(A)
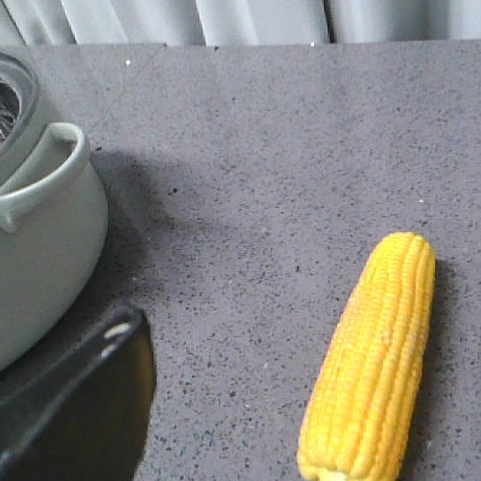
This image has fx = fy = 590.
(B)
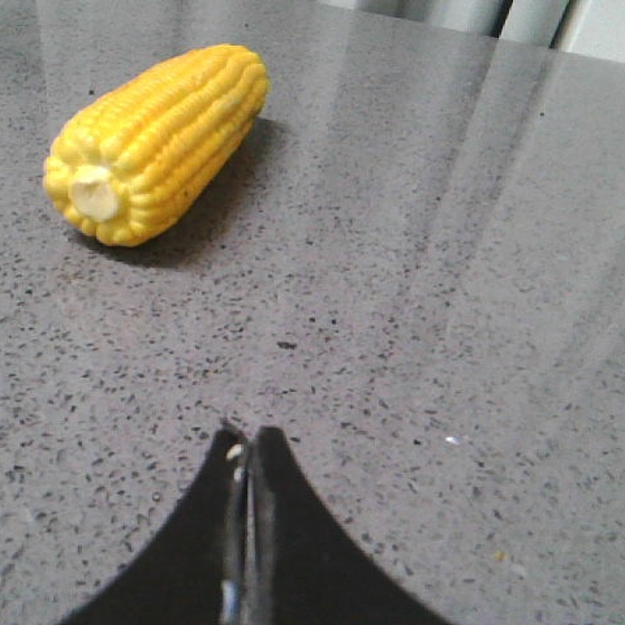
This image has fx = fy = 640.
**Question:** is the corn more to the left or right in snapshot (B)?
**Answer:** Left

